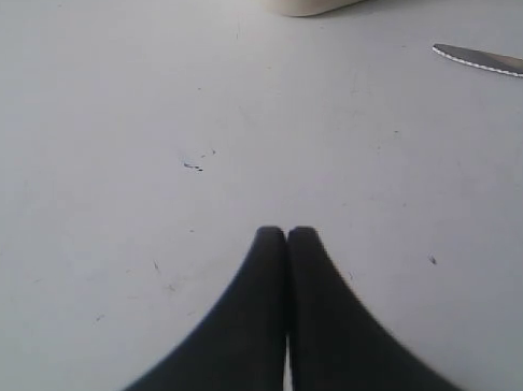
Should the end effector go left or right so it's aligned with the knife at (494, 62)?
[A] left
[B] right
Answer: [B] right
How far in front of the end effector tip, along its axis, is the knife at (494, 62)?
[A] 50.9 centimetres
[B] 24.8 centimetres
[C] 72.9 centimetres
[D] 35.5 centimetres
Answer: [B] 24.8 centimetres
